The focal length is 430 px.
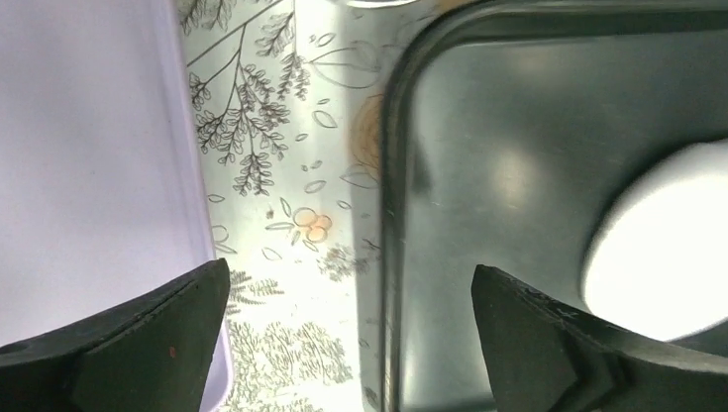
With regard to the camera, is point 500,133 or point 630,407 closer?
point 630,407

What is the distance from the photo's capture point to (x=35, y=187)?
155mm

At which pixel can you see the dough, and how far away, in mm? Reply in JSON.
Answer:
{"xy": [687, 238], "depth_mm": 201}

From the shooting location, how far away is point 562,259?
21.1cm

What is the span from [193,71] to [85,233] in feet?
0.257

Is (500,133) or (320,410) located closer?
(500,133)

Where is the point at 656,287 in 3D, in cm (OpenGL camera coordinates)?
(15.0, -4.2, -21.8)

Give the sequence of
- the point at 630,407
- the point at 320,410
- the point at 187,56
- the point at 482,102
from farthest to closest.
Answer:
the point at 320,410
the point at 482,102
the point at 187,56
the point at 630,407

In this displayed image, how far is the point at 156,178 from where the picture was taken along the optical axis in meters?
0.162

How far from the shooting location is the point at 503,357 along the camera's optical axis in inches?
4.57

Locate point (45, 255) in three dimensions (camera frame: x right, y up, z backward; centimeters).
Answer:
(-12.8, -2.0, -16.6)

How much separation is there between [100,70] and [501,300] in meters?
0.150

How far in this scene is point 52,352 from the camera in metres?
0.068

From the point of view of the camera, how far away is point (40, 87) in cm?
14.3

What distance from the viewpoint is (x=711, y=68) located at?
182mm

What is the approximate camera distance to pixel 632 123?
0.614 feet

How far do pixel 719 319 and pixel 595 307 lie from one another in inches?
3.26

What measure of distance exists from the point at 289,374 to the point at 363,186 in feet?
0.351
